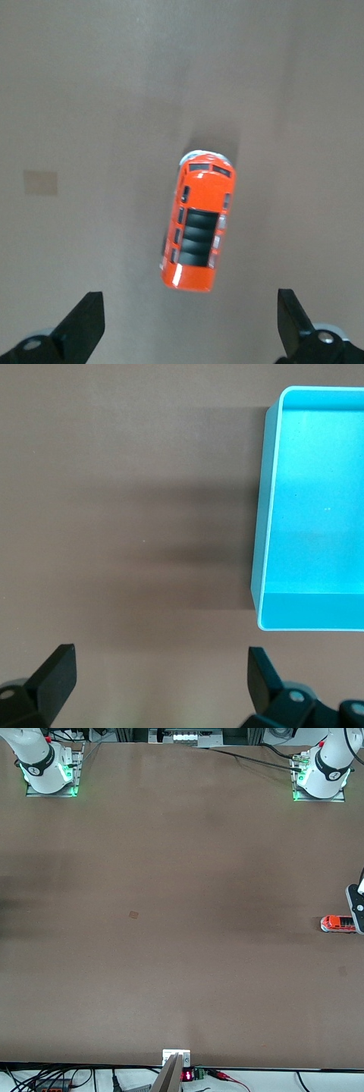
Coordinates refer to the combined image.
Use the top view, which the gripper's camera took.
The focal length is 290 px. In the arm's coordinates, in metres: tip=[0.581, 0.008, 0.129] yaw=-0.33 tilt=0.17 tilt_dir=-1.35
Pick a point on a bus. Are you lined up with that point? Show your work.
Bus: at (199, 234)
Going straight down, the gripper lands at: (188, 235)
Offset right in the picture ≈ 0.009 m
Offset up in the picture ≈ 0.000 m
Picture right, in the arm's axes = (cos(yaw), sin(yaw)) = (cos(-0.33), sin(-0.33)) = (0.946, -0.324)
Picture up, in the arm's axes = (-sin(yaw), cos(yaw)) = (0.324, 0.946)
Move = offset right · picture right + offset up · picture up = 0.009 · (0.946, -0.324) + 0.000 · (0.324, 0.946) = (0.009, -0.003) m
Target = tip + move = (0.581, 0.008) + (0.009, -0.003) = (0.590, 0.005) m
Length of the move = √(0.009² + (-0.003)²) = 0.009 m
Lined up (within 0.02 m)? 0.009 < 0.02, so yes
